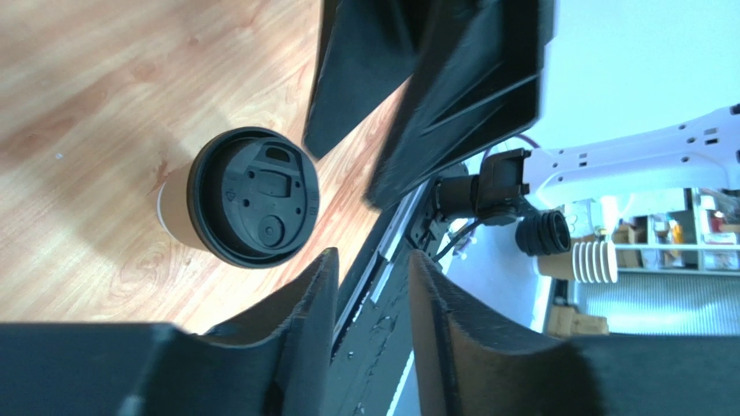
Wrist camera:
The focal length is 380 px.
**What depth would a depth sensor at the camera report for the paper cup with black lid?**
~21.3 cm

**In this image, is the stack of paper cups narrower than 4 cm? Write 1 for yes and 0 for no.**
0

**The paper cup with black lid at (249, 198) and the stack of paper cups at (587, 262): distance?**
~79.3 cm

